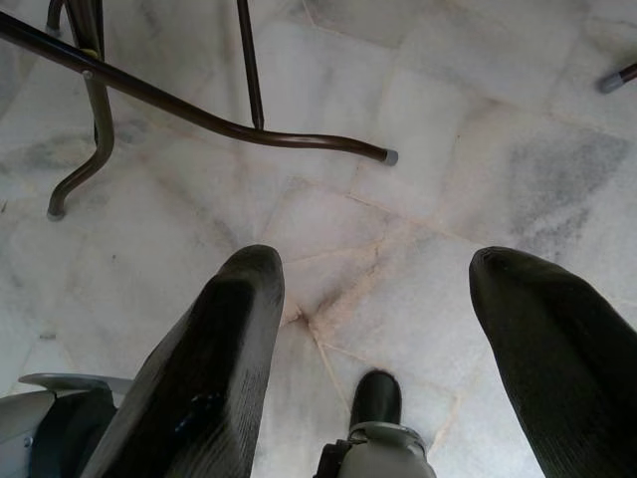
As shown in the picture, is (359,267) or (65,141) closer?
(359,267)

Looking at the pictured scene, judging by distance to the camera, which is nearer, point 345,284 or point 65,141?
point 345,284

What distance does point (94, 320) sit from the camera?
0.717m

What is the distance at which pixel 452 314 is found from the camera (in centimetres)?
62.6

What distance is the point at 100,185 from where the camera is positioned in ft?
2.568

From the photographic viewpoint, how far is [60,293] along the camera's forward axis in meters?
0.738

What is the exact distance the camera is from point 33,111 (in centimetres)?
85.7

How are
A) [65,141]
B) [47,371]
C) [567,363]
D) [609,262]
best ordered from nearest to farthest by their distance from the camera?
[567,363], [609,262], [47,371], [65,141]

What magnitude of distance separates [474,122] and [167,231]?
22.90 inches

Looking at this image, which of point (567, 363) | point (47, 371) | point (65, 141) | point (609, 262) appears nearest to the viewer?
point (567, 363)

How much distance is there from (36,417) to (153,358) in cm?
32.2

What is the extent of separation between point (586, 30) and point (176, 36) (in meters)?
0.794

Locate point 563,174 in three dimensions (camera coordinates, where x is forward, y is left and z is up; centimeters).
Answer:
(65.7, -39.9, 10.0)

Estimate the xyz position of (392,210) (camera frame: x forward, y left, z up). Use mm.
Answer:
(679, -121, 42)

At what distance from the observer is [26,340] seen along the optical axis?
72.7 cm

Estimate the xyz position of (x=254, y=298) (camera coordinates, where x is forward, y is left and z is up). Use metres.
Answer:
(0.070, 0.012, -0.011)

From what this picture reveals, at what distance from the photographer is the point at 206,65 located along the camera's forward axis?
2.666 feet

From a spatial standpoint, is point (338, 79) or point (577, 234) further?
point (338, 79)

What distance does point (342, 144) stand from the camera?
2.037 feet

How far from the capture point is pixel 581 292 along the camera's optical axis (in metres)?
0.069

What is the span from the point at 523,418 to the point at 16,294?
2.997 ft

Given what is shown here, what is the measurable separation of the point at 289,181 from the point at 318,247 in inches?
5.24
